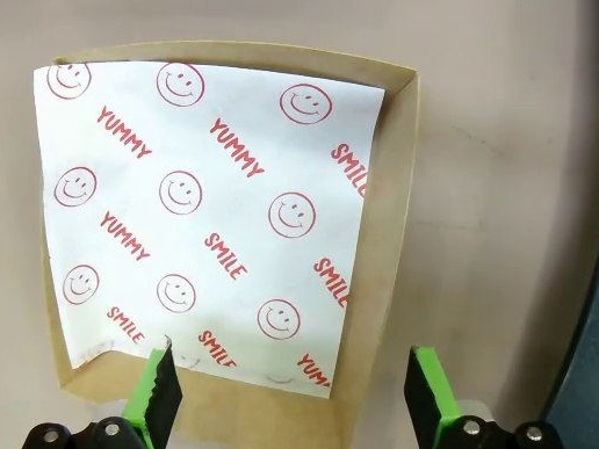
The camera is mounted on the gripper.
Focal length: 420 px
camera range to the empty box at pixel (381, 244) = 15 cm
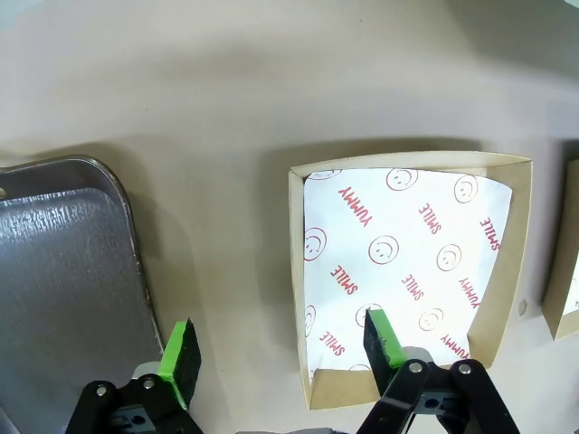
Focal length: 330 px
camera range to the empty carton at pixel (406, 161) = 16 cm
